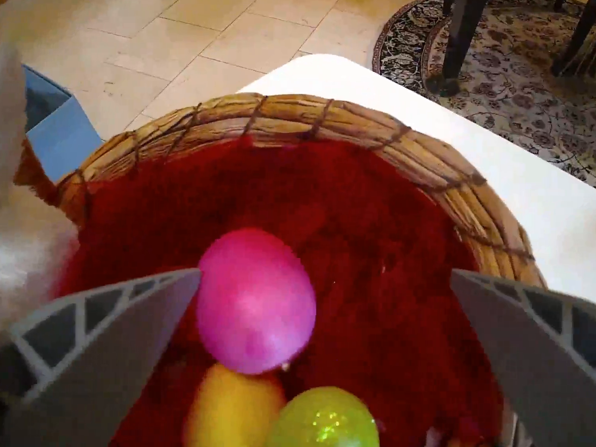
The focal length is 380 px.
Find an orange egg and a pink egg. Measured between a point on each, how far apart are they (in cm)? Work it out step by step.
Orange egg: pixel (235, 408), depth ≈ 12.3 cm
Pink egg: pixel (256, 296), depth ≈ 13.1 cm
Offset across the image ≈ 3.7 cm
Depth offset = 13.1 - 12.3 = 0.8 cm
Distance = sqrt(offset across the image^2 + depth offset^2) = sqrt(3.7^2 + 0.8^2) = 3.8 cm
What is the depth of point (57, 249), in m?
0.122
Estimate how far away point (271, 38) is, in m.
1.780
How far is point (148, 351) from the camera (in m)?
0.085
